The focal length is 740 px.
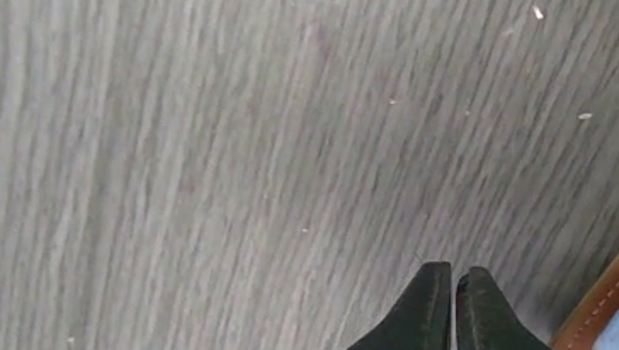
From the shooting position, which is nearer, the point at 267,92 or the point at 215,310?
the point at 267,92

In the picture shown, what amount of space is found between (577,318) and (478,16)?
0.070 m

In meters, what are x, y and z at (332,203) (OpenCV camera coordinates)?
(0.006, 0.006, 0.165)

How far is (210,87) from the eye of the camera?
161 millimetres

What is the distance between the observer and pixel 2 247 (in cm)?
18.9

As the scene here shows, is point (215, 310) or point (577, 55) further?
point (215, 310)

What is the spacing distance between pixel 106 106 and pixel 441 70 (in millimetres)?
72

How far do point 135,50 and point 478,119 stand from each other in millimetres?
72

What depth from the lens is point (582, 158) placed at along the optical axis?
147mm

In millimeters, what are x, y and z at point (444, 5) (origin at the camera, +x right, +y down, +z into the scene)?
(26, -33, 142)

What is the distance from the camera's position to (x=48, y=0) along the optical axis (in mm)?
161

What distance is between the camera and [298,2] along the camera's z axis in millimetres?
149

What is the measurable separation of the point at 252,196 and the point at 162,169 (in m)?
0.020

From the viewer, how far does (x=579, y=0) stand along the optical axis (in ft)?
0.443

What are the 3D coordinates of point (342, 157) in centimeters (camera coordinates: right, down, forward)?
(0.8, -0.4, 16.0)

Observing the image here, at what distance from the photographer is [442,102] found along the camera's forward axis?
150mm

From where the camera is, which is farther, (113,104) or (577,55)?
(113,104)

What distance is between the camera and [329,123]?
157 mm

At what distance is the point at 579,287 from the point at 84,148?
0.114 m

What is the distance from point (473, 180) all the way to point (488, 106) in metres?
0.017

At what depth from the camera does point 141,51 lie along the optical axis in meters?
0.161
